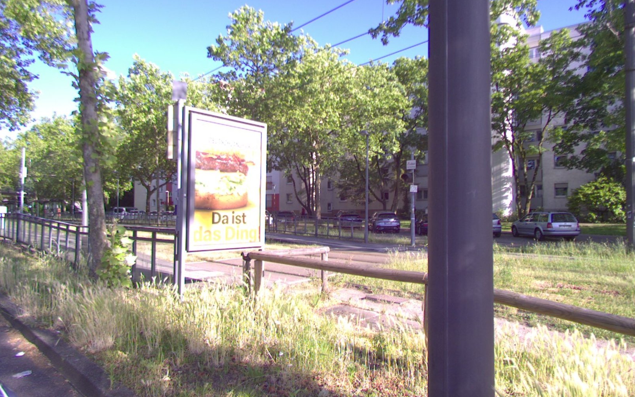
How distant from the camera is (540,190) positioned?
39147 millimetres

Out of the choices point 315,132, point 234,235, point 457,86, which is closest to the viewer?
point 457,86

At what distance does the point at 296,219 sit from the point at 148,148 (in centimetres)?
2266

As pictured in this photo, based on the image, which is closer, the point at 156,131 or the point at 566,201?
the point at 156,131

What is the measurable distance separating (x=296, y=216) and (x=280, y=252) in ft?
46.3

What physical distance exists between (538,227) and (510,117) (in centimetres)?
1805

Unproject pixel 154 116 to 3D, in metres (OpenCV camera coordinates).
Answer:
(-11.77, -5.75, 28.39)

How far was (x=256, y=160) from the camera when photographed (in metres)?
6.19

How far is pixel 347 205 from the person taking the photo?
52307mm

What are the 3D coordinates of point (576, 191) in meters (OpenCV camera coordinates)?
(22.59, -0.64, 34.32)

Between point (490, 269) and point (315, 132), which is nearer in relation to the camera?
point (490, 269)

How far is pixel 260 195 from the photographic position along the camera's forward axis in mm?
6214

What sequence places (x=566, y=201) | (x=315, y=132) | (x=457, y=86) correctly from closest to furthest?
(x=457, y=86) < (x=315, y=132) < (x=566, y=201)

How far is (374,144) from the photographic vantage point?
32.8m

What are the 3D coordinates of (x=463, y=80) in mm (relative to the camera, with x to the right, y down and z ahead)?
(723, -566, 1943)

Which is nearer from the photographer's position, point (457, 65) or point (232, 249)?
point (457, 65)

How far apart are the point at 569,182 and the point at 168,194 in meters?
67.3

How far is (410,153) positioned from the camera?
41473mm

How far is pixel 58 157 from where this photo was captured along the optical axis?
46.8m

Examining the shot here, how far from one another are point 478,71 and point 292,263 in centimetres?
900

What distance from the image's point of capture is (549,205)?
38.4m

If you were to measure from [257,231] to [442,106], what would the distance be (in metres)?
4.52

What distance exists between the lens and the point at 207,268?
9454mm
